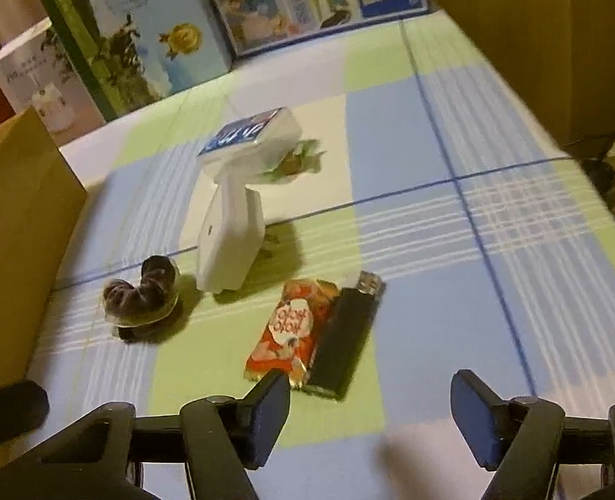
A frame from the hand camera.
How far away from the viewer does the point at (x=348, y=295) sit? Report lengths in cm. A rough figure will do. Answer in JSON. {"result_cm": 27}
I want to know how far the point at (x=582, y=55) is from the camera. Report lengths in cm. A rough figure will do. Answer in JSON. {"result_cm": 69}
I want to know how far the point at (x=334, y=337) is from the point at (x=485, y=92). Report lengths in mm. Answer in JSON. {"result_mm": 280}
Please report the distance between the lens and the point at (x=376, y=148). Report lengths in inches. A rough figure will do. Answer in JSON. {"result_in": 15}
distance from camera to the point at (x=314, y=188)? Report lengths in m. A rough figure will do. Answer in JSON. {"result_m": 0.37}
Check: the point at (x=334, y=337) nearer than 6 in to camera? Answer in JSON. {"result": false}
